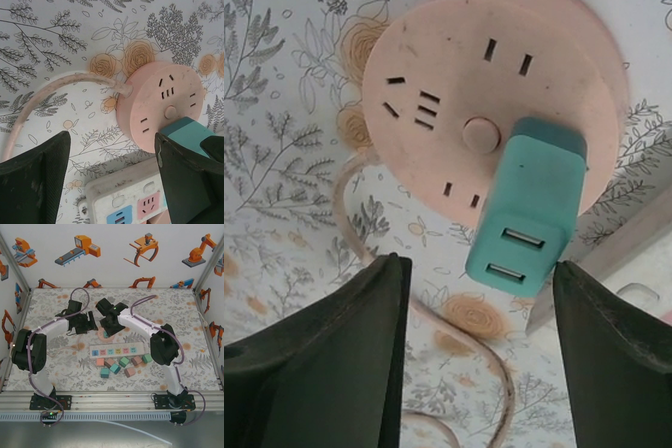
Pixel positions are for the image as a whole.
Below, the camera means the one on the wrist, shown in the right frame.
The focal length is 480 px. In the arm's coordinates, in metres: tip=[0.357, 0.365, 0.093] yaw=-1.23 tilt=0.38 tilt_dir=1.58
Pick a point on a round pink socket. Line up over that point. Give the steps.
Round pink socket: at (443, 67)
Going straight down, the gripper lands at: (478, 265)
Offset right in the image ≈ -0.032 m
Offset up in the image ≈ 0.040 m
Image right, in the arm's axes = (cos(yaw), sin(yaw)) = (cos(-1.23), sin(-1.23)) = (0.334, -0.942)
Image up, in the arm's axes = (-sin(yaw), cos(yaw)) = (0.942, 0.334)
Move = offset right × image right + offset up × image up = -0.032 × (0.334, -0.942) + 0.040 × (0.942, 0.334) = (0.027, 0.044) m
Goal = tip + move = (0.357, 0.365) + (0.027, 0.044) = (0.384, 0.409) m
Distance to move = √(0.027² + 0.044²) = 0.052 m
Lined up before the move (within 0.02 m)? 0.052 ≥ 0.02, so no
